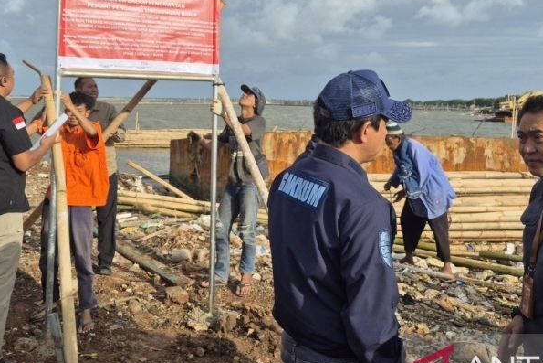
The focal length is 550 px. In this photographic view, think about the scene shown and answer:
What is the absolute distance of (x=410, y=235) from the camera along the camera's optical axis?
678 cm

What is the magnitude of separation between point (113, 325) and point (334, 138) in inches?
137

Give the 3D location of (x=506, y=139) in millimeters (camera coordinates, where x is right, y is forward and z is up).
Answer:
(4888, 11316, 876)

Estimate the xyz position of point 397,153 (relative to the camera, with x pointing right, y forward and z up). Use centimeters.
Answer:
(146, 630, 33)

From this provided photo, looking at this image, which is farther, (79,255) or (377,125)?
(79,255)

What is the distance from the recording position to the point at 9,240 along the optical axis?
12.5 feet

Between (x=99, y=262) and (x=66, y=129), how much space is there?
1850 mm

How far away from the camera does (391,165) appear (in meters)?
10.9

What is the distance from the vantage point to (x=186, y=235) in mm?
7603

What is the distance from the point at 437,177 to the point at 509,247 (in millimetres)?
3548

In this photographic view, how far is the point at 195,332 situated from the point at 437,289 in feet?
9.96

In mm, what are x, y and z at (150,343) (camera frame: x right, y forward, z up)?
(-987, 4486, -1313)

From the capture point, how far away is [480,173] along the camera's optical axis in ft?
33.6

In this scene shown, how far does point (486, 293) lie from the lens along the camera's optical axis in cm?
642

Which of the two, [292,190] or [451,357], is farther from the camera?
[451,357]

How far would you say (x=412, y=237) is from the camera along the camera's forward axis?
678 centimetres

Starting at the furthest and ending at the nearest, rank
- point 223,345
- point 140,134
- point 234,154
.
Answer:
point 140,134
point 234,154
point 223,345

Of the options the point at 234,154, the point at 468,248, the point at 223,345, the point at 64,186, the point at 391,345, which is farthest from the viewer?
the point at 468,248

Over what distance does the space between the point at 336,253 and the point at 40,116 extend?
366 centimetres

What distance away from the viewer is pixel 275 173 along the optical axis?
1038cm

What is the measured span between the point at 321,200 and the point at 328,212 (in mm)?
49

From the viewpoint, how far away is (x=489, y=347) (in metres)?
4.52

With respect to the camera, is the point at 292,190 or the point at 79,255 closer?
the point at 292,190
